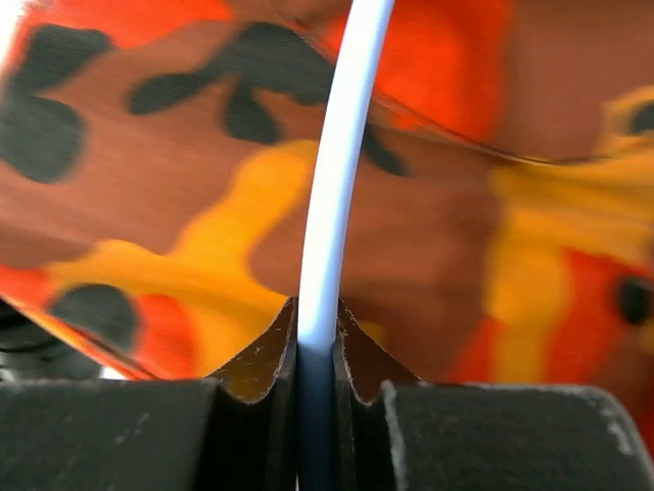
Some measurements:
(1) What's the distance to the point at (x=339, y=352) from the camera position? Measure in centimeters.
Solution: The depth is 9.5 centimeters.
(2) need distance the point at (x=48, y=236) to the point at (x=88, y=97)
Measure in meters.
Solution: About 0.063 meters, straight-line.
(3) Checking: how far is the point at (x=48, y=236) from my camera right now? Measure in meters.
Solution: Looks like 0.168 meters.
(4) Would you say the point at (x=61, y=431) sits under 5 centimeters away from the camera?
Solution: Yes.
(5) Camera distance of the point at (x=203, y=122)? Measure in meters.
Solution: 0.177 meters, roughly.
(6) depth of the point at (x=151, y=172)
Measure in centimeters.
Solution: It's roughly 17.2 centimeters from the lens.
